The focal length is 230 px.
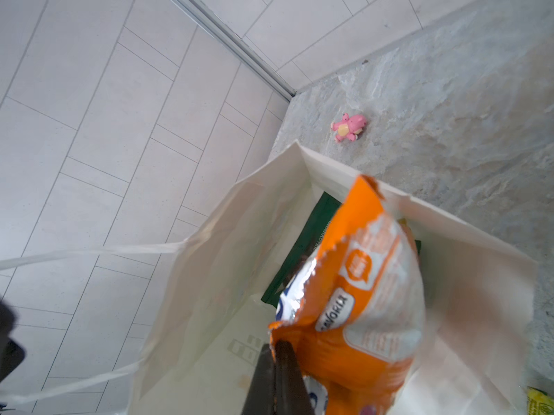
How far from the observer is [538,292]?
0.198 m

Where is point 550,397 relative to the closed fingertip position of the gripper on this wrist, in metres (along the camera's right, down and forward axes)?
(0.212, 0.082, 0.081)

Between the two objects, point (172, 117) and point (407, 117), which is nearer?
point (407, 117)

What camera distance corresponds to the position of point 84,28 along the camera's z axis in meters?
0.534

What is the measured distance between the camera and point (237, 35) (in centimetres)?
66.6

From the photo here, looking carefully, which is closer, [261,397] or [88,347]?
[261,397]

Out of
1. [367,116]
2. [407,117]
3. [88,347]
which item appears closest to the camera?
[407,117]

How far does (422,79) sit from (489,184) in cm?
20.8

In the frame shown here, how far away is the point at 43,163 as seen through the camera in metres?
0.526

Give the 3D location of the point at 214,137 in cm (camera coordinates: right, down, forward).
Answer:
(-18.8, -19.2, 70.9)

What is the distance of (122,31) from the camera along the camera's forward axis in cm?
56.7

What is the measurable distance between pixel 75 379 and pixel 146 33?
84.5 centimetres

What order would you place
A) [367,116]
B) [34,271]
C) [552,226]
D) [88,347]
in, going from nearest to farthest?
[552,226] < [367,116] < [34,271] < [88,347]

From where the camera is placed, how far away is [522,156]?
0.242 m

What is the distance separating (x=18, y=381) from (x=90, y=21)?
0.795 metres

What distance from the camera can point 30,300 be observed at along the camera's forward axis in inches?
20.96

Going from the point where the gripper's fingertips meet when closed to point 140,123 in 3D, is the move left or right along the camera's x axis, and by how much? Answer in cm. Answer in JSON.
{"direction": "left", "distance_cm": 35.1}

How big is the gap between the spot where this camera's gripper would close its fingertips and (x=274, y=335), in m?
0.006

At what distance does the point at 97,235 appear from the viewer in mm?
586

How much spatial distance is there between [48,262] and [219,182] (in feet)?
1.461

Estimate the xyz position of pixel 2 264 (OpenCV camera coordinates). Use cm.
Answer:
(-59.8, 11.6, 50.4)

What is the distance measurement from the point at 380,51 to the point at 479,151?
311mm

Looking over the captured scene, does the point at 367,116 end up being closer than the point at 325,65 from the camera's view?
Yes

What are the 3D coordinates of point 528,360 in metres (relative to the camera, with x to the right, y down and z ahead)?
(0.212, 0.120, 0.188)

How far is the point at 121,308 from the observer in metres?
0.627

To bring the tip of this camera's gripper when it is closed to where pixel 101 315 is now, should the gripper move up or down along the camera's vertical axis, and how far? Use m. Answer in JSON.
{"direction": "down", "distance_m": 0.214}

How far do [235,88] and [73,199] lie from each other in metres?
0.504
